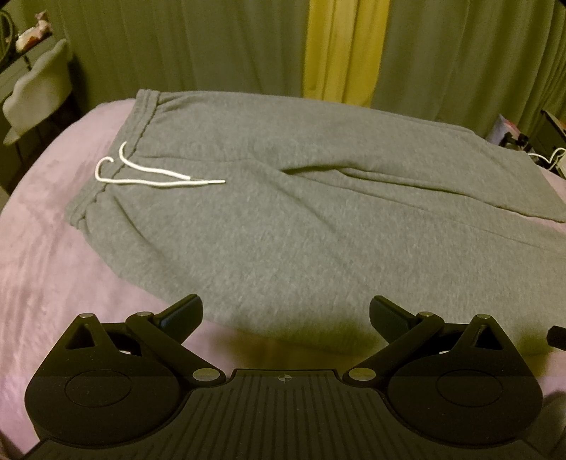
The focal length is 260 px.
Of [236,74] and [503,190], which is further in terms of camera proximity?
[236,74]

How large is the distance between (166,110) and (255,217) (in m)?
0.30

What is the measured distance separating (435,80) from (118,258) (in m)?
1.16

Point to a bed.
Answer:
(52, 247)

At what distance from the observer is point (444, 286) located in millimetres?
258

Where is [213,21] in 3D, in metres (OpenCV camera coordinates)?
(-0.280, -0.838, 0.762)

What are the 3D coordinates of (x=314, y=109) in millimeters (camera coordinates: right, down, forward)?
(52, -217, 422)

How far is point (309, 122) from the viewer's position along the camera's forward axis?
39.1 cm

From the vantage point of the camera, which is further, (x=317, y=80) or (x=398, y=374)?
(x=317, y=80)

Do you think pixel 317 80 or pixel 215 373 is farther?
pixel 317 80

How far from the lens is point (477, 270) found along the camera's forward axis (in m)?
0.27

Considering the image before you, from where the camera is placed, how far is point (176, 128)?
381 mm

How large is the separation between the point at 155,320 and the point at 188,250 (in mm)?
201

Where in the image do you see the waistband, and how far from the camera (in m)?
(141, 116), 0.390 m

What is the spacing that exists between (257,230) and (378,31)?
910 mm

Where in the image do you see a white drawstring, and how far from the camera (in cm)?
[157, 170], 33.3 cm

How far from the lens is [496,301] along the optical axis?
250mm

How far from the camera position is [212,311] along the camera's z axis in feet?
0.82

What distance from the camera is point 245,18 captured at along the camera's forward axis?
74.8 cm

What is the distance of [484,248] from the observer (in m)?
0.28

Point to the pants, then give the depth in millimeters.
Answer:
(283,219), 303 millimeters
